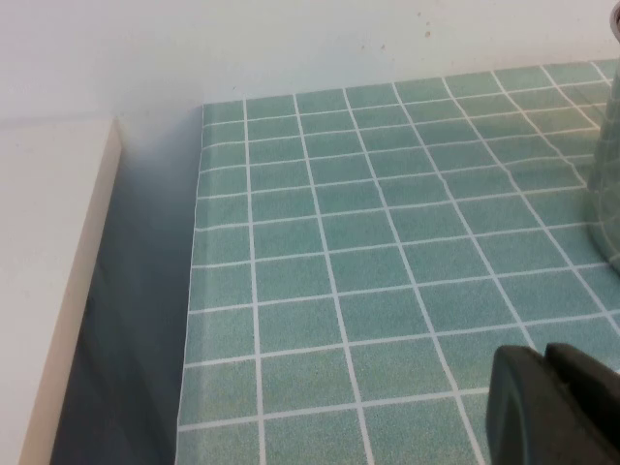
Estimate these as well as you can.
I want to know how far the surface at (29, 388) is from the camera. Along the camera's viewing axis, the surface at (29, 388) is 33.3 cm out.
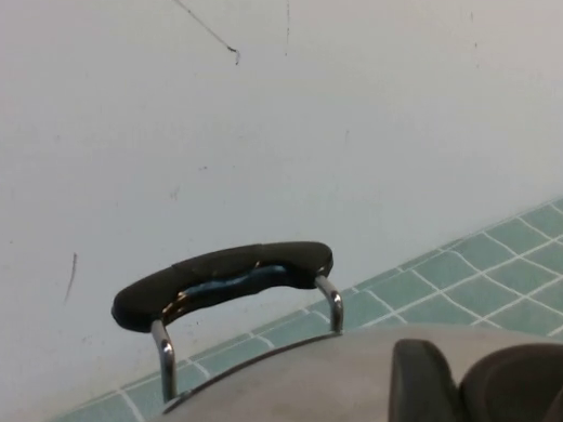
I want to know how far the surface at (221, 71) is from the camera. Along the camera's viewing axis, the surface at (221, 71) is 38.7 cm out.
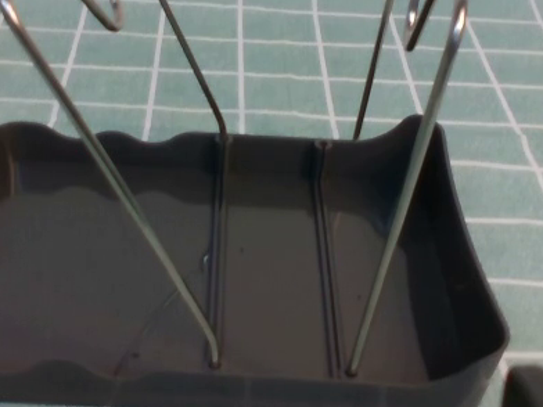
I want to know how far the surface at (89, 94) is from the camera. Along the camera's viewing axis, the surface at (89, 94) is 45.8 cm out.
